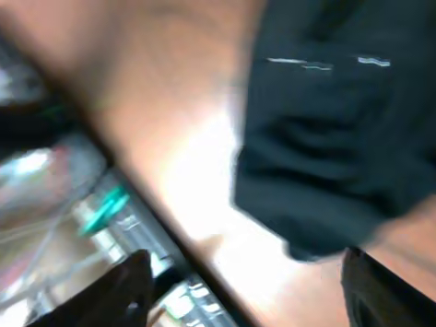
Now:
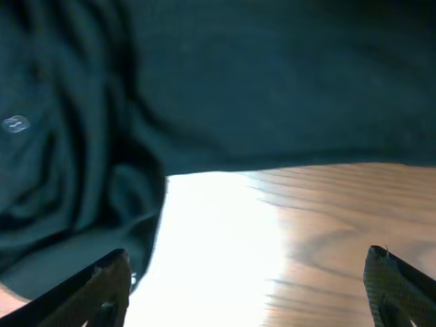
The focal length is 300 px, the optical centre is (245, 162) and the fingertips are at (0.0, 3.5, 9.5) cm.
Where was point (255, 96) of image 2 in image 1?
out of view
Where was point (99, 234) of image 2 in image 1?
[359, 209]
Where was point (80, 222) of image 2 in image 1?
[356, 187]
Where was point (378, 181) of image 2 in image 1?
out of view
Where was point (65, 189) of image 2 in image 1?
[372, 153]
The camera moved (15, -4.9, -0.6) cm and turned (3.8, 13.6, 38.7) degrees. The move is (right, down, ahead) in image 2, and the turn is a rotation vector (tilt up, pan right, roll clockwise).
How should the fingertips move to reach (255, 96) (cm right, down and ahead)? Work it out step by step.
Match in image 1: out of view, so can't triangulate
Depth ≈ 24.2 cm
Right of the camera = (x - centre x) · depth / focal length = (255 - 245) · 24.2 / 300 = 0.8 cm
Down from the camera = (y - centre y) · depth / focal length = (96 - 162) · 24.2 / 300 = -5.3 cm
Offset = (right, down, depth) - fingertips = (0.8, -5.3, 24.2) - (0.0, 3.5, 9.5) = (0.8, -8.8, 14.7) cm
Is that point where the fingertips would close? no
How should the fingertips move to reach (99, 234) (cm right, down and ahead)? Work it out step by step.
Match in image 1: (359, 209)
Lens distortion: small
Without the rotation = (359, 209) rotated by (-3.8, -13.6, -38.7) degrees = (298, 170)
Parallax in x = 298 - 99 = 199 px
Pixels from centre = 298 - 245 = 53 px
Depth = (focal length · move right - pixels from centre · move ahead) / parallax = (300 · 15 - 53 · (-0.6)) / 199 = (4500 - (-31.8)) / 199 = 4531.8 / 199 = 22.8 cm
Right of the camera = (x - centre x) · depth / focal length = (99 - 245) · 22.8 / 300 = -11.1 cm
Down from the camera = (y - centre y) · depth / focal length = (234 - 162) · 22.8 / 300 = 5.5 cm
Offset = (right, down, depth) - fingertips = (-11.1, 5.5, 22.8) - (0.0, 3.5, 9.5) = (-11.1, 2.0, 13.3) cm
Is that point where the fingertips would close? no
